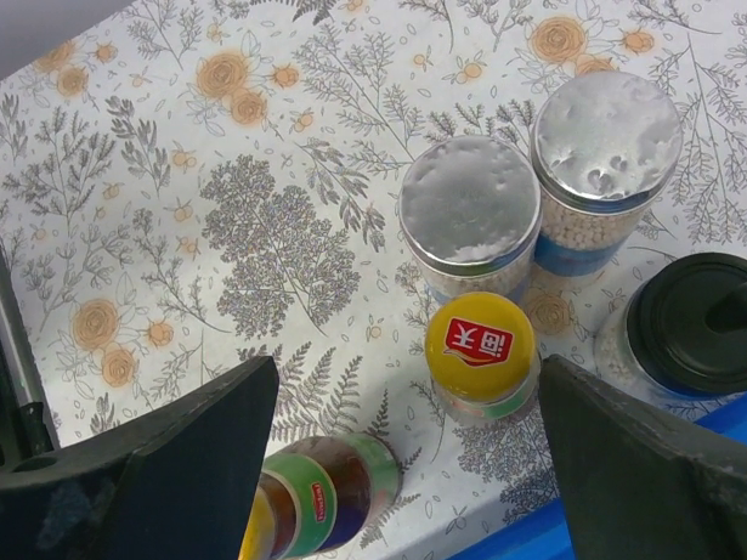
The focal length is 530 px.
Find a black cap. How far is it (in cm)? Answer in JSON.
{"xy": [712, 322], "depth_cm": 21.4}
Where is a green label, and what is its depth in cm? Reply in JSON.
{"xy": [301, 474], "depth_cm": 20.1}
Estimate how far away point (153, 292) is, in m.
0.391
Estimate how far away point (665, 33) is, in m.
0.371
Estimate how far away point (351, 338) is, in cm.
35.8
